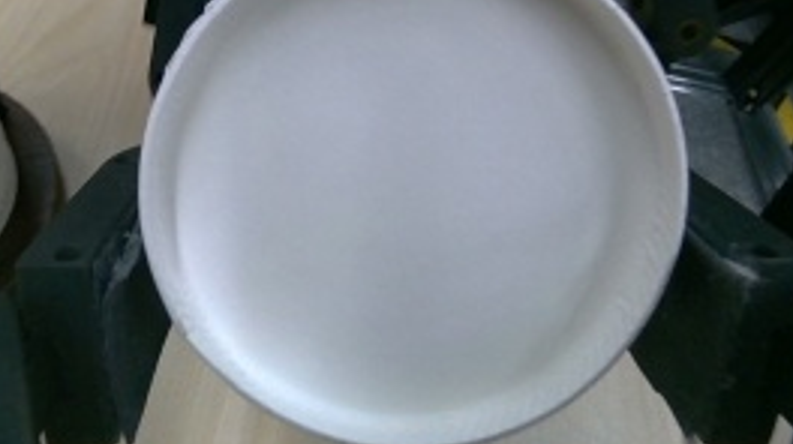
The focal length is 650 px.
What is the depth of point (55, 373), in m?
0.070
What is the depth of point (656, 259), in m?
0.069
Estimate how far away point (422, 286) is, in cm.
7.3
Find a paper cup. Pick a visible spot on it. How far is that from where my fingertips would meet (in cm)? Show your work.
Where the fingertips would meet: at (377, 184), depth ~ 11.4 cm
Paper cup: at (413, 163), depth ~ 7.2 cm
Forward = object depth - fingertip depth = 7.2 - 11.4 = -4.2 cm
Right of the fingertips ~ 0.0 cm
Down from the fingertips ~ -0.5 cm
Total distance = sqrt(forward**2 + right**2 + down**2) = sqrt((-4.2)**2 + 0.0**2 + (-0.5)**2) = 4.2 cm
